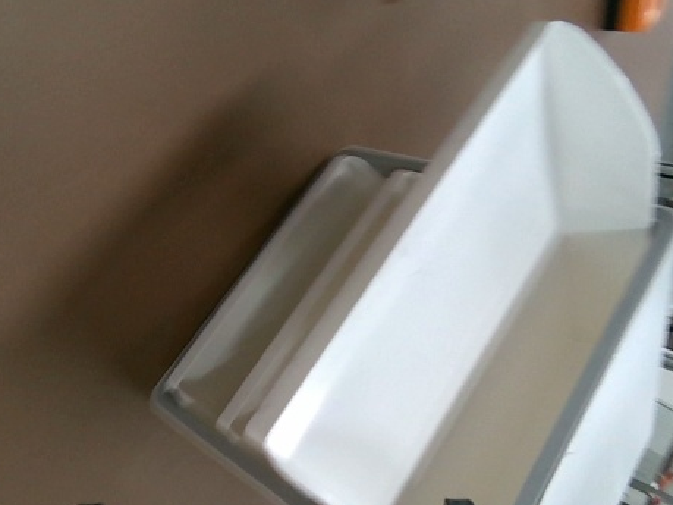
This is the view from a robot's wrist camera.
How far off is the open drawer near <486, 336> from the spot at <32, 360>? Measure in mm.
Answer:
~304 mm
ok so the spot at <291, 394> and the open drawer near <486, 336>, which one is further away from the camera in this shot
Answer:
the open drawer near <486, 336>
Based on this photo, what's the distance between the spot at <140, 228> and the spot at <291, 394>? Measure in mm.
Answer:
~205 mm
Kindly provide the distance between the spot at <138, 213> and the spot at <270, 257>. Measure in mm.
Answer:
~121 mm
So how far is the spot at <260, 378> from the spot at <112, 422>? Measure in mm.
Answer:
~122 mm
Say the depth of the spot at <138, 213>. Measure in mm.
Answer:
~391 mm
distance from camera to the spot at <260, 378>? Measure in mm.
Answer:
~404 mm
